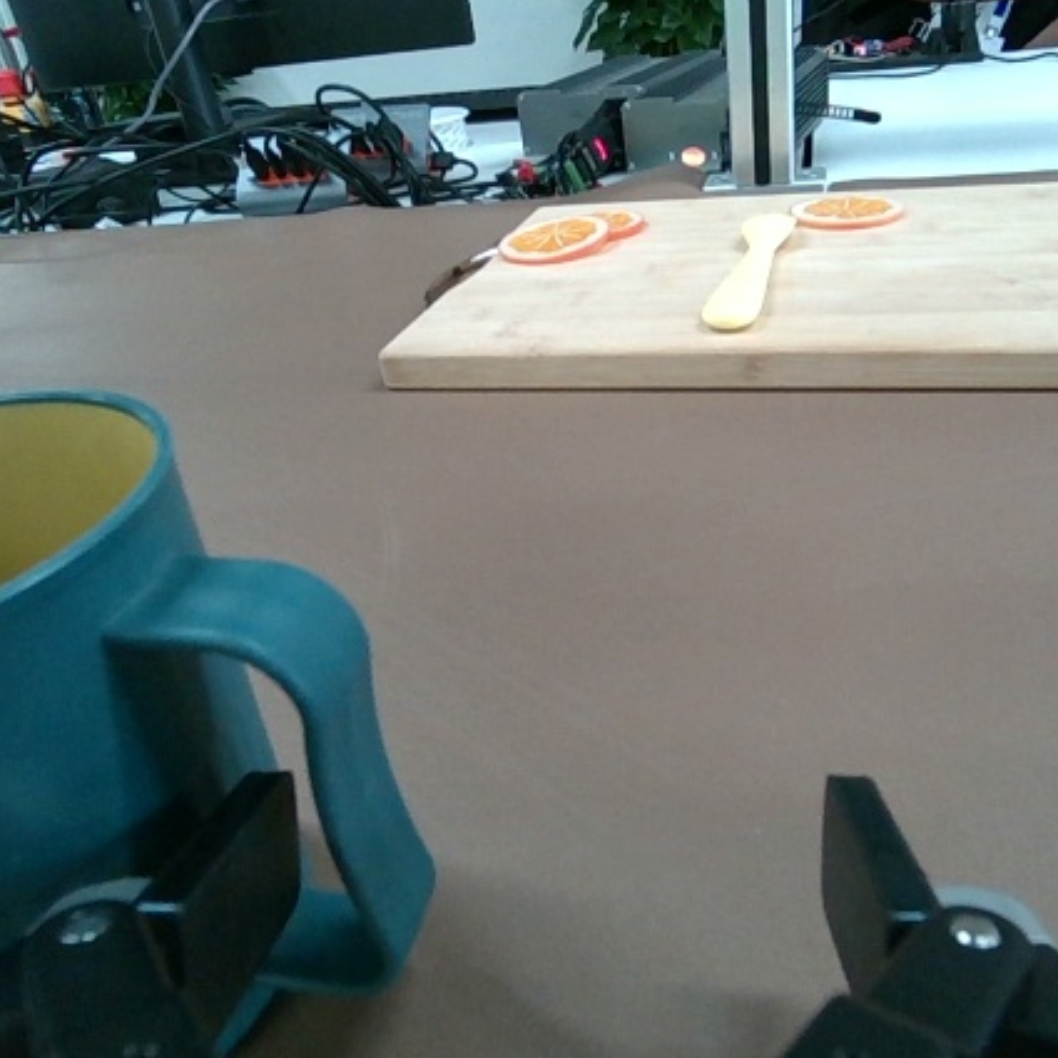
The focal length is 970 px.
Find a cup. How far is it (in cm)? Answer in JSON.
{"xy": [41, 710], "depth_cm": 11.7}
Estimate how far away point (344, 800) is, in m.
0.134
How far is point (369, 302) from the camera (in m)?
0.518
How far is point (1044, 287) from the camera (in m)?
0.390
